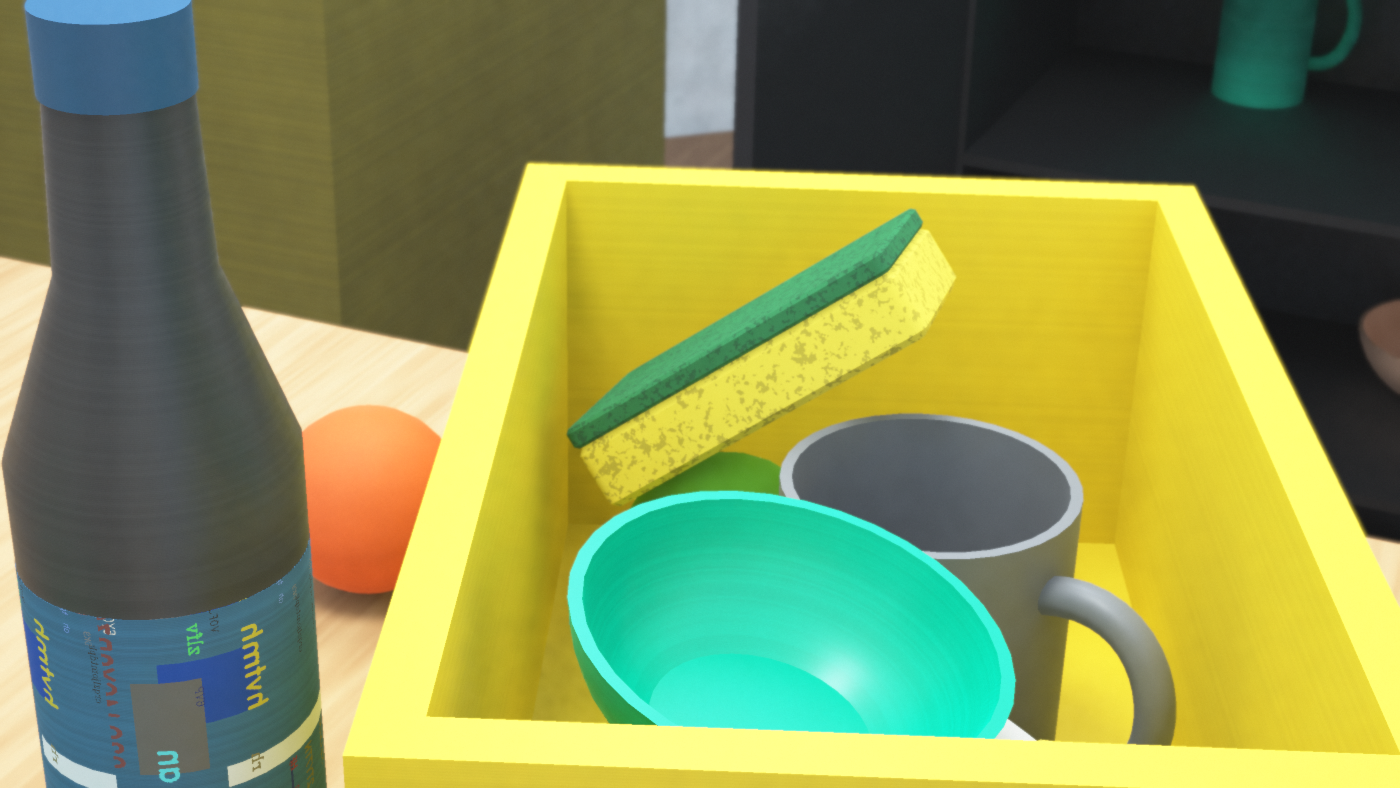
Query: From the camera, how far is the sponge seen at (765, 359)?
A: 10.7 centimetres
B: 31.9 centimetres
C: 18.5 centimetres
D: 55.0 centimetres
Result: D
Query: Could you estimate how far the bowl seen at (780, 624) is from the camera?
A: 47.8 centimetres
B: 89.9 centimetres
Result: A
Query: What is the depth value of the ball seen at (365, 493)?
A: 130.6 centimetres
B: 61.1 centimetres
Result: B
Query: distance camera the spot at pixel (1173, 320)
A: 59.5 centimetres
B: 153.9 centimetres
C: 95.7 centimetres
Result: A
